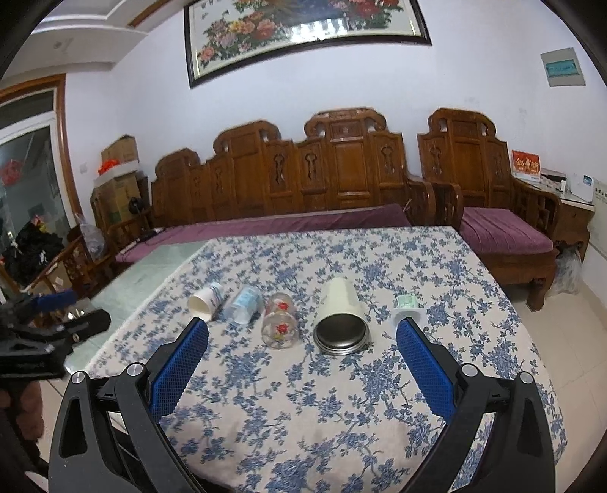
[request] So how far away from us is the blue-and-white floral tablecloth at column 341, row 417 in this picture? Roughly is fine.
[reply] Roughly 265 millimeters.
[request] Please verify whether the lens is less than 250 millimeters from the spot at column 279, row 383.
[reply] No.
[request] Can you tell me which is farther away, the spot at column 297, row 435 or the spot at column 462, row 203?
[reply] The spot at column 462, row 203.
